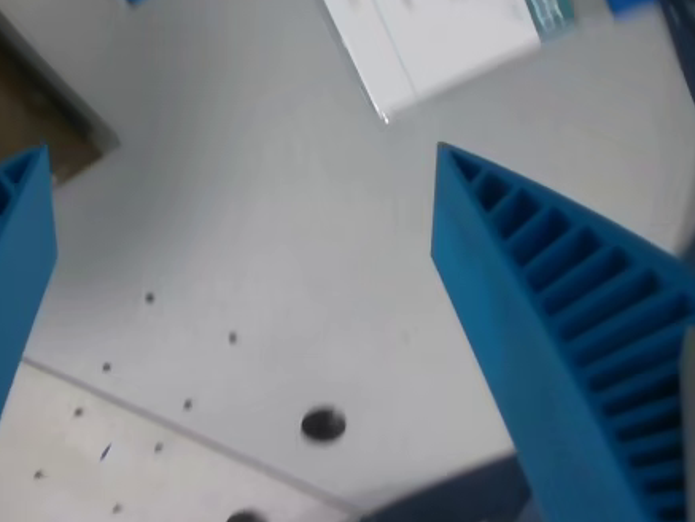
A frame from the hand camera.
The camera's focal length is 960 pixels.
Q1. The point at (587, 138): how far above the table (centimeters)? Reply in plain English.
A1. It's 0.0 cm up.

